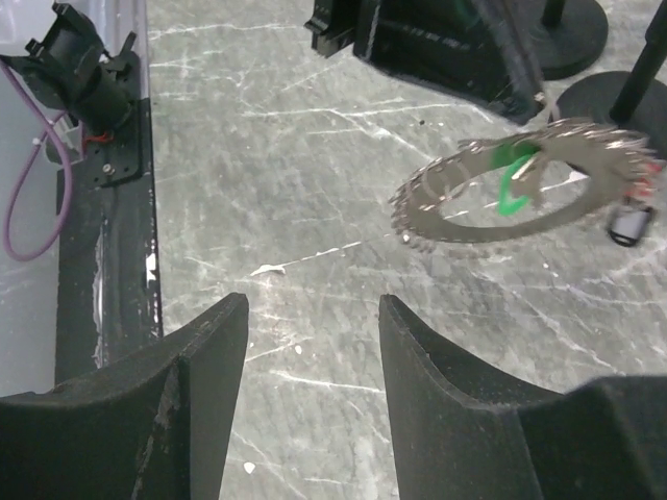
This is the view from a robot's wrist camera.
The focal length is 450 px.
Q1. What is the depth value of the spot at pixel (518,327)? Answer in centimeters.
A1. 37.5 centimeters.

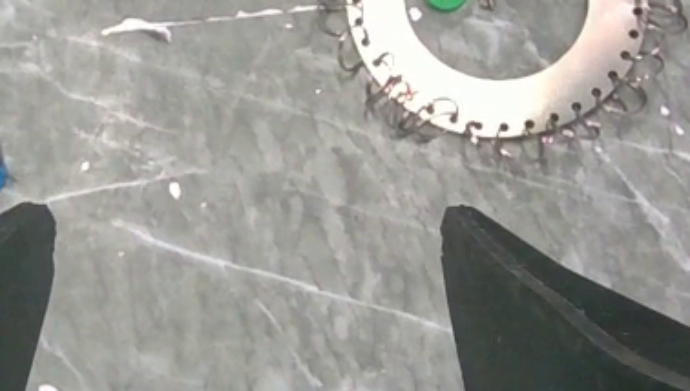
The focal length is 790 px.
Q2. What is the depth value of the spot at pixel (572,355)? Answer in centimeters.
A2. 8.9 centimeters.

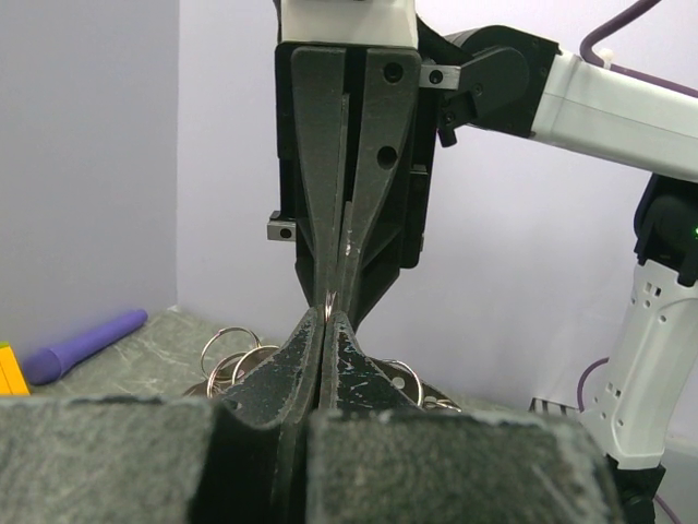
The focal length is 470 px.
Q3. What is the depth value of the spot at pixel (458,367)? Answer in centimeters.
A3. 82.0 centimeters.

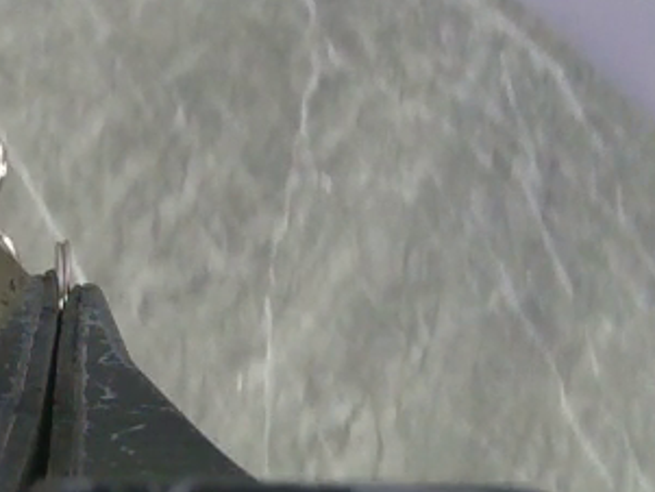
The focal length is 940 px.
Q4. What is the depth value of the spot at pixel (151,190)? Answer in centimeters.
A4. 43.2 centimeters.

